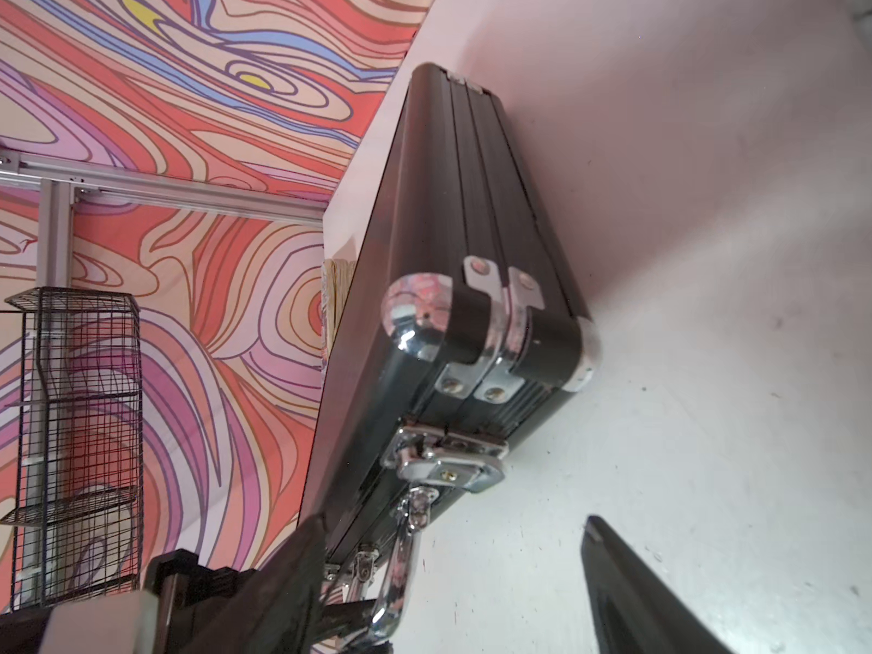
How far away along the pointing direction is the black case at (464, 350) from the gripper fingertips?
Looks like 20 mm.
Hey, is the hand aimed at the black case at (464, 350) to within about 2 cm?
No
